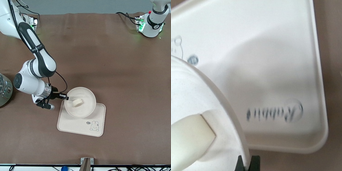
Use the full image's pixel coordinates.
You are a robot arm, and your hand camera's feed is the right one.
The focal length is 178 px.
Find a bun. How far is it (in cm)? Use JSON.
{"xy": [182, 144], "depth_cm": 18.2}
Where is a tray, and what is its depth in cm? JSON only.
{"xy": [264, 49], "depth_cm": 22.1}
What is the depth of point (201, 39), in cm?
26.9
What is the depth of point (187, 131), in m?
0.18
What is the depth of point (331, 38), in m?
0.19
